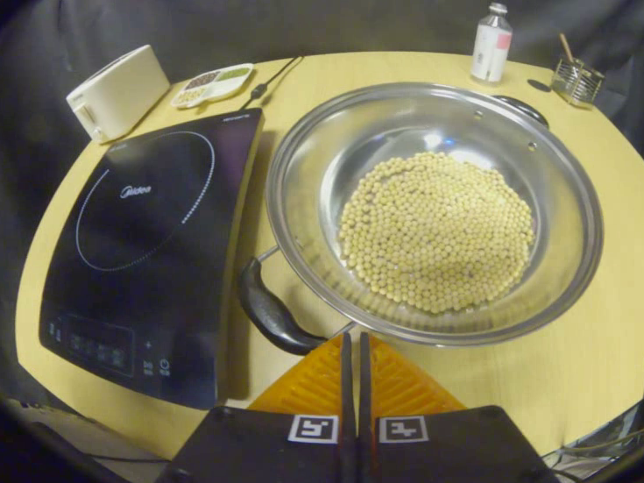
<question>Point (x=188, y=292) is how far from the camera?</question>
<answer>19.9 cm</answer>
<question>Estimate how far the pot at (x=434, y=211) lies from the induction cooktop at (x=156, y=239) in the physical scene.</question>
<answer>26.2 cm</answer>
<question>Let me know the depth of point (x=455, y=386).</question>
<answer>17.7 cm</answer>
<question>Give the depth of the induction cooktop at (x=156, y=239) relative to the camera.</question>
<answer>22.5 cm</answer>
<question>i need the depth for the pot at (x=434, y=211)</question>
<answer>25.4 cm</answer>
